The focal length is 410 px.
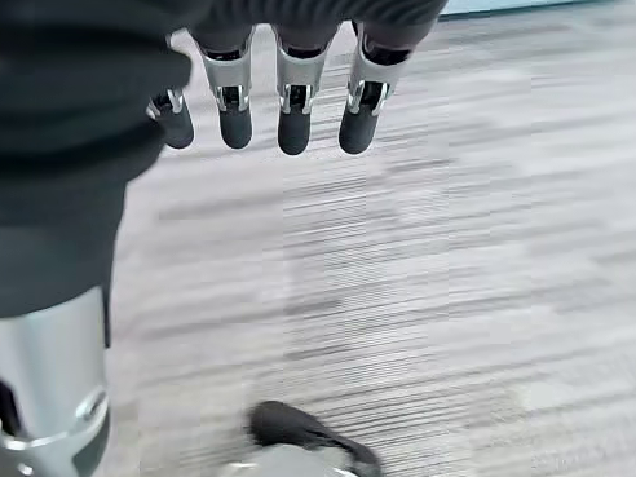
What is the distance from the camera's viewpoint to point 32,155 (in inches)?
1.88

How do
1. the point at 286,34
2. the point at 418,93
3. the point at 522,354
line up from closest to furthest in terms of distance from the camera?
the point at 286,34 → the point at 522,354 → the point at 418,93

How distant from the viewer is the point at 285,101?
6.53 inches

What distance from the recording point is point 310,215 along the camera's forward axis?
70.9cm

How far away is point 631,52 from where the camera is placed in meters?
0.945

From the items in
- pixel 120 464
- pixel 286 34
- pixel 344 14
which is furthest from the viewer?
pixel 120 464

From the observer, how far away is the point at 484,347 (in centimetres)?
63.2

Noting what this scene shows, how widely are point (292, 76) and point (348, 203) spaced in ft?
1.901

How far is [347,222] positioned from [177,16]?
649mm

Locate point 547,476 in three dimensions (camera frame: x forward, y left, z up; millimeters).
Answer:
(574, -293, -308)

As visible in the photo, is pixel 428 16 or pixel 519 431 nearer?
pixel 428 16

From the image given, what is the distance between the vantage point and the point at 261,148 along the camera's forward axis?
2.523 ft

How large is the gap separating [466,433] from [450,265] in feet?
0.789

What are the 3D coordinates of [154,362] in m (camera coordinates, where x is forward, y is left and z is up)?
(0.596, 0.248, -0.189)

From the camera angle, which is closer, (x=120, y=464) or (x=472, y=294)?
(x=120, y=464)

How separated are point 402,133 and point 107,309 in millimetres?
776

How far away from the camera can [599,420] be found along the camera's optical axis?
0.604 m

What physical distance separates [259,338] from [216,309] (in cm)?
8.2

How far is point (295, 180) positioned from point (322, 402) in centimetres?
37.4

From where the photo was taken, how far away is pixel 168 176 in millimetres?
739

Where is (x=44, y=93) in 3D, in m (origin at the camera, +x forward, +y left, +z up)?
(0.046, 0.033, 0.017)

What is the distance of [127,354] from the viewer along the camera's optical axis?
1.967 ft

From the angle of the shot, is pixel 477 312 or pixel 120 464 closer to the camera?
pixel 120 464
